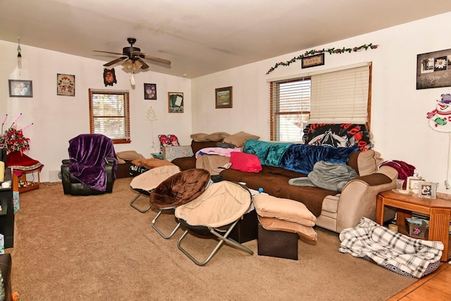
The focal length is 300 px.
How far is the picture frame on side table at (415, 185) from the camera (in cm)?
314.1
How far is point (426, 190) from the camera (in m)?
2.941
